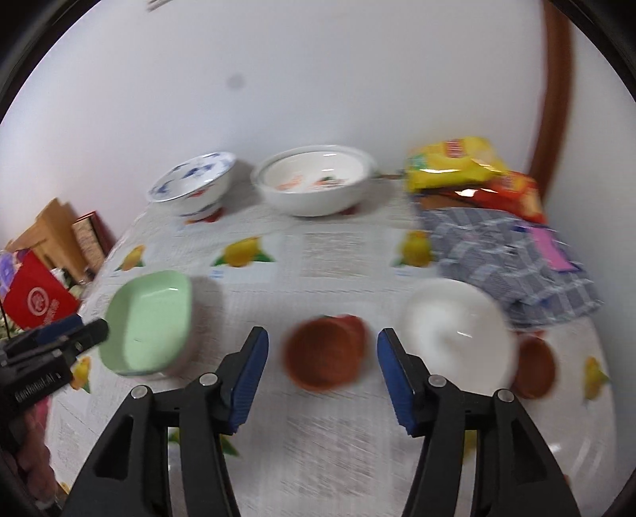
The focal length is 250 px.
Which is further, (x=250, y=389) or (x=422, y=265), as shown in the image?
(x=422, y=265)

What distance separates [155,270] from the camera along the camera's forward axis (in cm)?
33.0

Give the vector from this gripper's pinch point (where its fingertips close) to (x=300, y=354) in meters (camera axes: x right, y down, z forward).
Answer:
(-0.022, 0.041, 0.088)

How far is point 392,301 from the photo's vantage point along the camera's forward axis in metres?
0.268

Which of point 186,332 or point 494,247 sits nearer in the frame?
point 186,332

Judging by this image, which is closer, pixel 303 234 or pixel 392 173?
pixel 303 234

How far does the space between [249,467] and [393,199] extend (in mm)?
427

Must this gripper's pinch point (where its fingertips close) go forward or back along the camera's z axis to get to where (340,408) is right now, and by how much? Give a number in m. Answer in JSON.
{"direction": "forward", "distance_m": 0.067}

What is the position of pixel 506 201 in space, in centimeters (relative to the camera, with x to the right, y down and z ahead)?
(30.9, -11.7, 31.6)

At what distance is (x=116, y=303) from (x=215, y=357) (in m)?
0.170

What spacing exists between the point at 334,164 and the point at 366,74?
0.190 metres

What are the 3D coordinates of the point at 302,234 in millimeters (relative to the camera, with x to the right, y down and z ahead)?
(-29, -53, 348)

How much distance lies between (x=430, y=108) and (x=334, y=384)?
0.486 m

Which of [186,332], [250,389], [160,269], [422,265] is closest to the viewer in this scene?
[250,389]

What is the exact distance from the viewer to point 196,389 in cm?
6.7

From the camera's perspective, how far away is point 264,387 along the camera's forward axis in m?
0.213

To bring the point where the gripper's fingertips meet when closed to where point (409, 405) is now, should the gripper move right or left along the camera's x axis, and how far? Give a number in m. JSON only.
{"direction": "right", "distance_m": 0.027}

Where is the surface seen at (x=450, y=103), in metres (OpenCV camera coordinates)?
(0.249, -0.327, 0.348)

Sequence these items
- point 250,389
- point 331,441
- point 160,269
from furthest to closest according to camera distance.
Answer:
1. point 160,269
2. point 331,441
3. point 250,389

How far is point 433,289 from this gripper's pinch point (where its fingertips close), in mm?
127

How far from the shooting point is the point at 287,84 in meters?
0.347

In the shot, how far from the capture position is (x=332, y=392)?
207mm

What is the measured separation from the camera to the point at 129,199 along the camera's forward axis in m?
0.504

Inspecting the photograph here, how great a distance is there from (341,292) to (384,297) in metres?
0.050

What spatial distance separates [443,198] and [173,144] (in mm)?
565

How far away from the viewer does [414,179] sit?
367mm

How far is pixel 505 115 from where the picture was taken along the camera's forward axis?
0.333m
